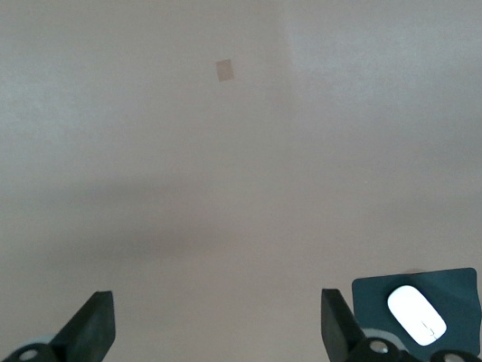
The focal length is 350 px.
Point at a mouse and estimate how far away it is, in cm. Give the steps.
Pixel: (417, 317)
Edges: (396, 290), (436, 340)
Size in the image = sqrt((436 - 396)^2 + (340 - 290)^2) = 64 px
True size: about 10.7 cm
Depth = focal length * true size / size in the image = 350 * 10.7 / 64 = 58.5 cm
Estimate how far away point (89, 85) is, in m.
0.540
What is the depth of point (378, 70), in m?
0.533
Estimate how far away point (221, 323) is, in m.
0.588
